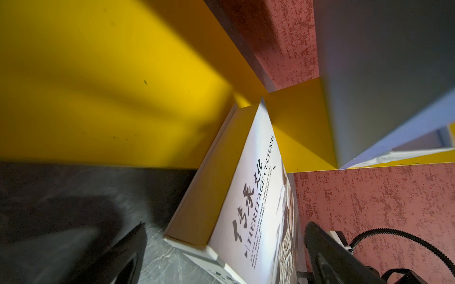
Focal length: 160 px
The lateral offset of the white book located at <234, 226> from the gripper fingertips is 0.7 centimeters to the right.
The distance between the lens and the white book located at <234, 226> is 11.9 centimeters.
